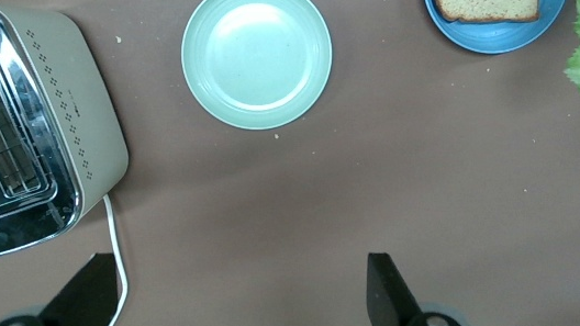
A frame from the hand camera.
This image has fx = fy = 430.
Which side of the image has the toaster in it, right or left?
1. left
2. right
1.
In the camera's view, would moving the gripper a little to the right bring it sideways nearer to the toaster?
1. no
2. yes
1.
